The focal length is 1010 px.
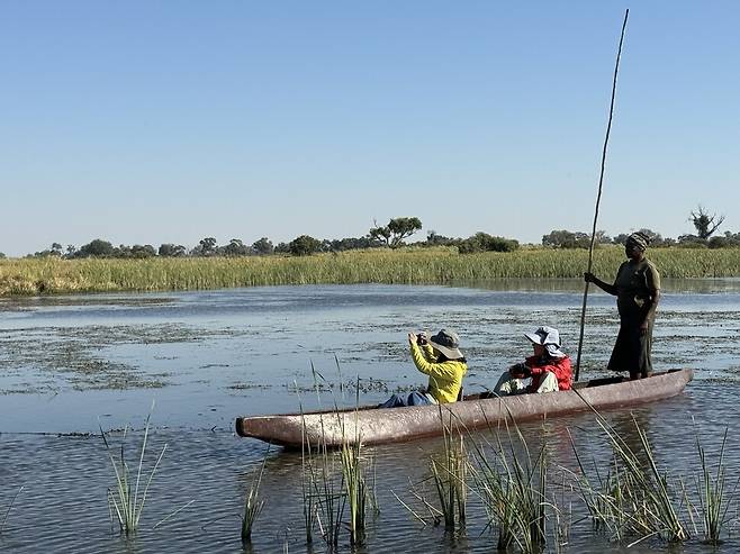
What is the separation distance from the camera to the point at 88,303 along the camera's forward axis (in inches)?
1184

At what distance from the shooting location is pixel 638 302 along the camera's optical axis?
11211 mm

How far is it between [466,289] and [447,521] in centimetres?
2919

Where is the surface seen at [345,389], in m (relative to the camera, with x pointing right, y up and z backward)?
(-0.30, -1.40, -12.52)

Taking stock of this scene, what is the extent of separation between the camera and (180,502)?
24.1ft

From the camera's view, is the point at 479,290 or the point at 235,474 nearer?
the point at 235,474

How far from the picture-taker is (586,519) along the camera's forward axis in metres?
6.52

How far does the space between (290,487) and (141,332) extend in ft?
44.4

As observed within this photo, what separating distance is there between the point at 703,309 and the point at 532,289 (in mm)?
10025

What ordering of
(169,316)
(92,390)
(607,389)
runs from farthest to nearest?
(169,316)
(92,390)
(607,389)

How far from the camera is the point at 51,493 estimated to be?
766 centimetres

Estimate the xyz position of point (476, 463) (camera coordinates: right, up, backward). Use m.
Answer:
(0.88, -1.54, -8.35)

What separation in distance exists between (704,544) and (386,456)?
3275mm

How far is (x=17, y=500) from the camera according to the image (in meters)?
7.47

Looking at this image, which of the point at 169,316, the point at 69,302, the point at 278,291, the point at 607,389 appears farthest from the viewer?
the point at 278,291

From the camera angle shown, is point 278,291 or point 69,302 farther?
point 278,291

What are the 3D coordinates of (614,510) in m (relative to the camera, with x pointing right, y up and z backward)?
(1.51, -1.45, -6.25)

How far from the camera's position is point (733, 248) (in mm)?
47781

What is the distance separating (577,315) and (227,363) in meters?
10.6

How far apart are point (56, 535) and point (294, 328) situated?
1438 cm

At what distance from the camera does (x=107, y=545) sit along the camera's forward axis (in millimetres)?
6340

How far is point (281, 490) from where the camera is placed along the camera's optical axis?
767cm

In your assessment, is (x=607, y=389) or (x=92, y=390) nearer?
(x=607, y=389)
